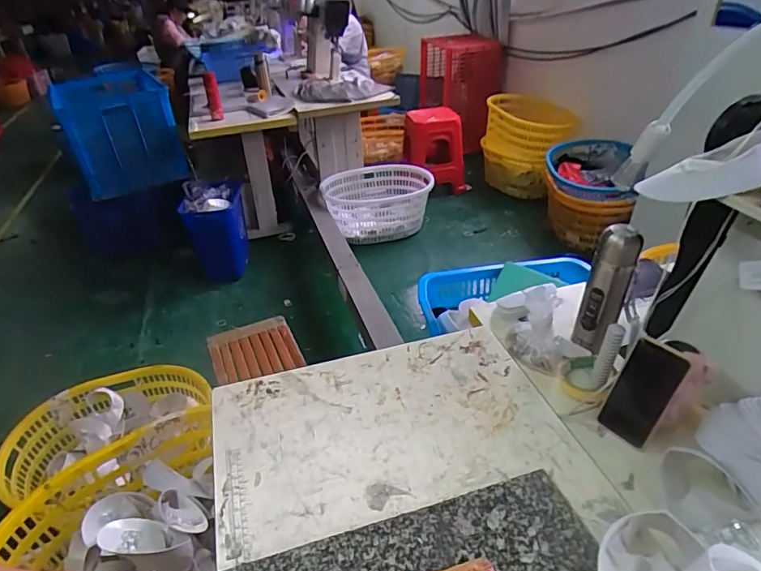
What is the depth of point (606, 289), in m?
0.79
